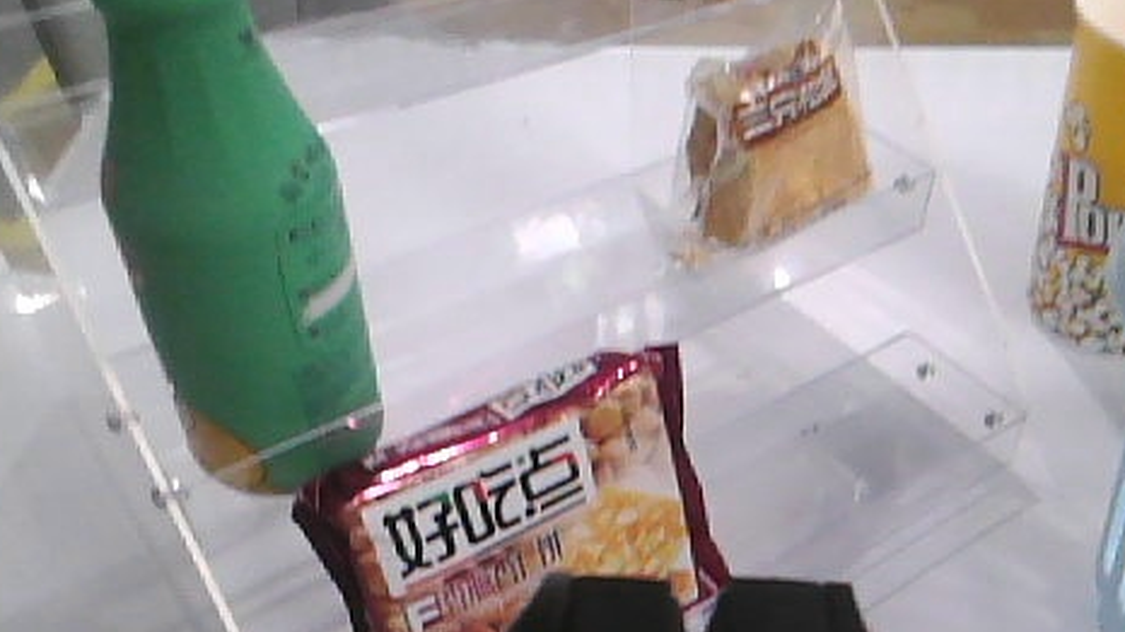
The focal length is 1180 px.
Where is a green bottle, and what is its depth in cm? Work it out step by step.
Position in the image: (223, 201)
Opposite edges: (104, 203), (316, 131)
Span in pixels = sqrt((316 - 104)^2 + (203 - 131)^2) = 224 px
Physical span: about 6.1 cm
Depth = focal length * physical span / span in pixels = 1180 * 6.1 / 224 = 32.1 cm
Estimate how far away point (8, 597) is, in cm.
48.8
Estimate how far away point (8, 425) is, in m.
0.56
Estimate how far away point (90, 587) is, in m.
0.49
